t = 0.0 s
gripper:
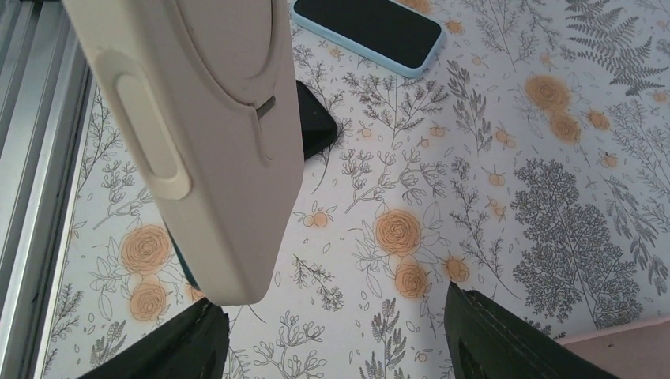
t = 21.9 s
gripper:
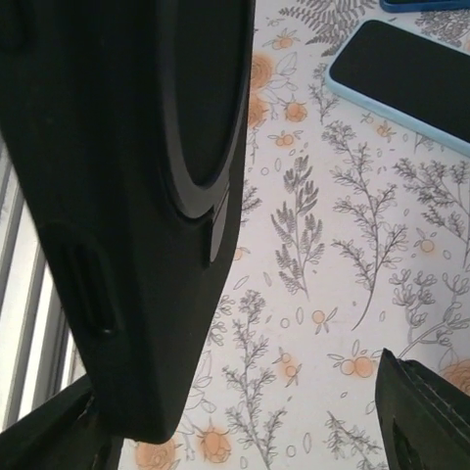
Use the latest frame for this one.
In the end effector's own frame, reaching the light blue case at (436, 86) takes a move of 0.130 m right, 0.040 m up and 0.264 m forward.
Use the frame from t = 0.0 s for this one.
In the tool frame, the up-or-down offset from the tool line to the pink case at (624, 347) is 0.149 m down.
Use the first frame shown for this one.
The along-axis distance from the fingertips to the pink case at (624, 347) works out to 0.118 m.
